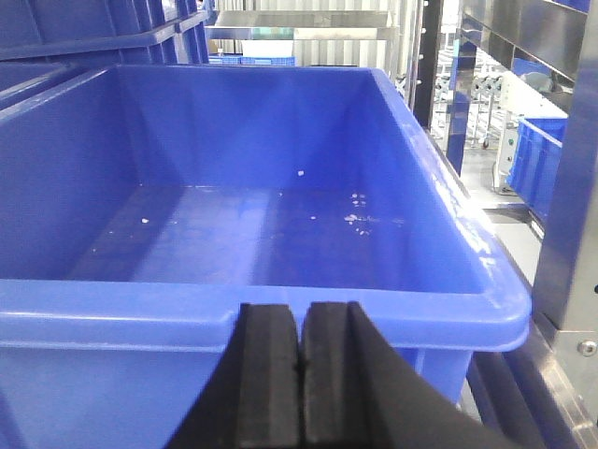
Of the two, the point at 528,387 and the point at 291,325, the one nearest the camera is the point at 291,325.
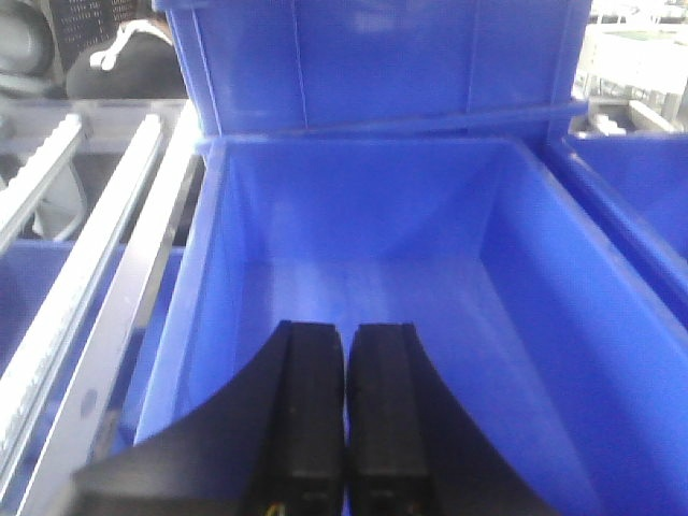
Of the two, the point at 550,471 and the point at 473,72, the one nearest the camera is the point at 550,471.
